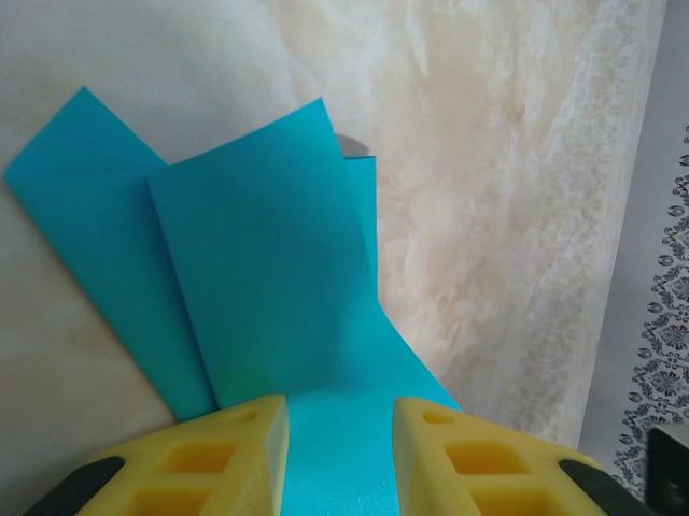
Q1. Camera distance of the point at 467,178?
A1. 15.4 centimetres.

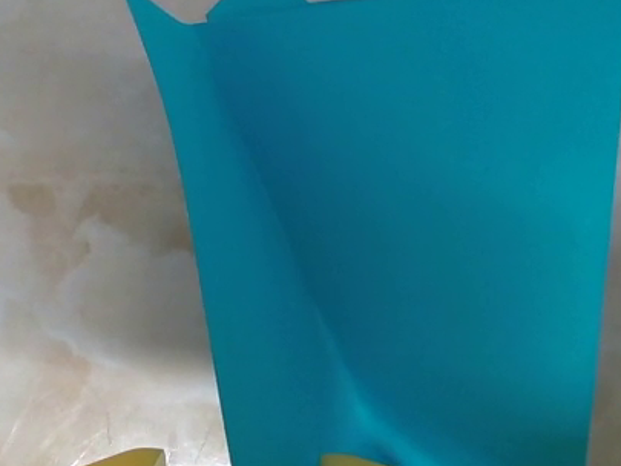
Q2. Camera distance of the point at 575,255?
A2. 13.6 centimetres.

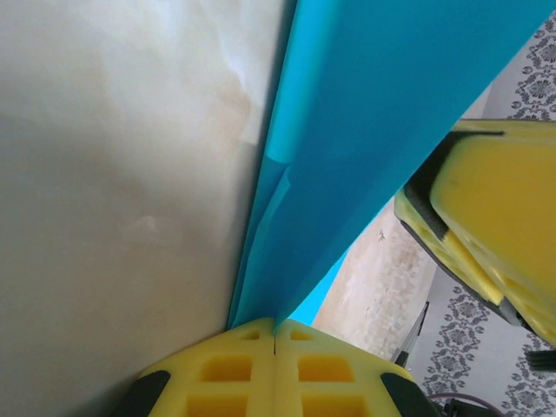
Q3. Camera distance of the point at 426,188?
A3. 7.1 centimetres.

